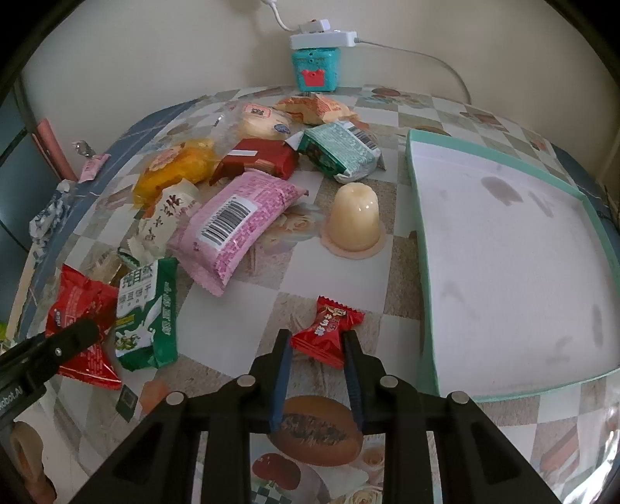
### Pixel column 496, row 312: more than 3in from the lens or not?
[A] Yes [B] No
A

### Pixel column 491, row 162: more than 20in from the lens or not?
[A] No [B] Yes
A

### Pixel column 155, row 185: more than 3.1in from the lens or not?
[A] Yes [B] No
A

### Pixel column 197, row 111: more than 30in from the lens or not?
[A] No [B] Yes
A

### Pixel column 395, row 327: more than 3in from the lens or not?
[A] No [B] Yes
B

### Pixel column 198, row 319: more than 3in from the lens or not?
[A] No [B] Yes
B

